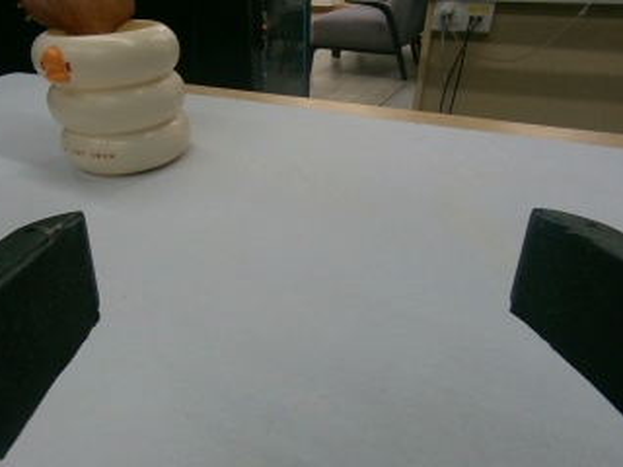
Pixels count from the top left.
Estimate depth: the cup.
292 millimetres.
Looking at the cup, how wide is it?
About 96 millimetres.
